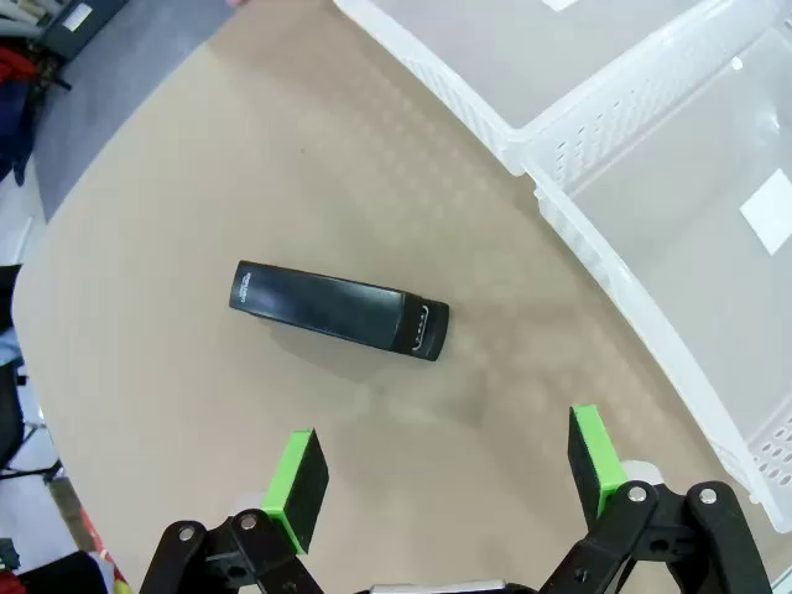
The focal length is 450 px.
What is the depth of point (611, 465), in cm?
9.8
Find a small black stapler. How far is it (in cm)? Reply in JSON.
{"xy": [337, 311], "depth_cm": 20.7}
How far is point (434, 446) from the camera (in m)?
0.24
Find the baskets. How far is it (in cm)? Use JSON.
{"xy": [594, 236], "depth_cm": 16.2}
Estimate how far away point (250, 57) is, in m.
0.30
